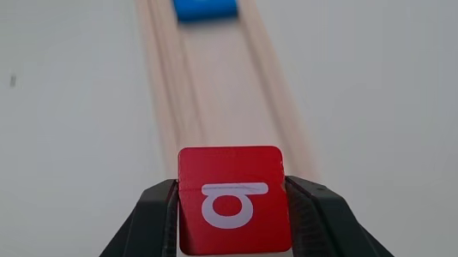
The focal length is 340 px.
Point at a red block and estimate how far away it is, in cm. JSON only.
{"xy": [232, 198], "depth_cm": 9.8}
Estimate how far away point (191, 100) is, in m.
0.164
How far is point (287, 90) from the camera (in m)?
0.173
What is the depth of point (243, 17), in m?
0.185
